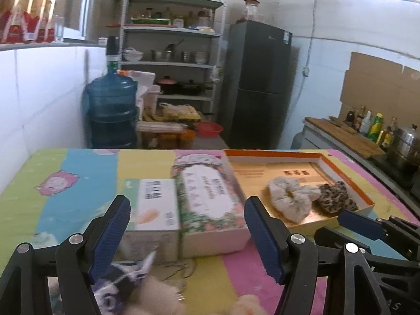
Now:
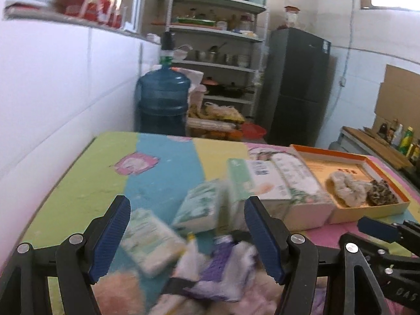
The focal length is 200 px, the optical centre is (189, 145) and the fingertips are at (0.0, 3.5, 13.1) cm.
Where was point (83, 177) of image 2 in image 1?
[12, 200]
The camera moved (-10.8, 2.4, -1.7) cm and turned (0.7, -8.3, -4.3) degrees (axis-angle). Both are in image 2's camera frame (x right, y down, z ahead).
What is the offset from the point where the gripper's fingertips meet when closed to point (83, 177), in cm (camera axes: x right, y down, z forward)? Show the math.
Match in image 1: (12, 200)
Lens distortion: too large to triangulate
Depth ≈ 30.2 cm
Right of the camera ≈ -18.0 cm
Down from the camera ≈ 5.4 cm
From the fingertips = (right, down, depth) - fingertips = (-18.0, 5.4, 30.2) - (0.0, 3.5, 13.1) = (-18.0, 1.9, 17.1) cm
Between the fingers? no
